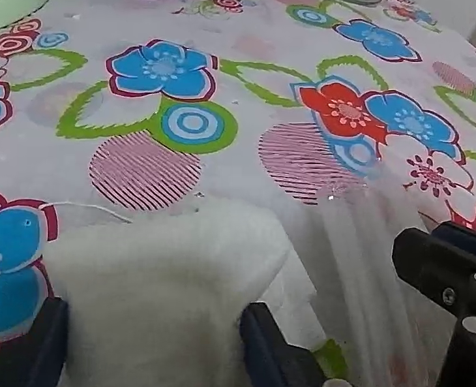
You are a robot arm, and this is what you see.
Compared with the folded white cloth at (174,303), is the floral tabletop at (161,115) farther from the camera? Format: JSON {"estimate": true}
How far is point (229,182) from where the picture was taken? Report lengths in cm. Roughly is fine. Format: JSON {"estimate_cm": 19}
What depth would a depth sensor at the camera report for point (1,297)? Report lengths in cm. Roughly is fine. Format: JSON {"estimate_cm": 13}
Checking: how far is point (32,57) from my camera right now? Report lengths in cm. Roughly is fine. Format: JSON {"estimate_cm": 26}
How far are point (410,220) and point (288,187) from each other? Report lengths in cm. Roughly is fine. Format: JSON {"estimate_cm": 7}
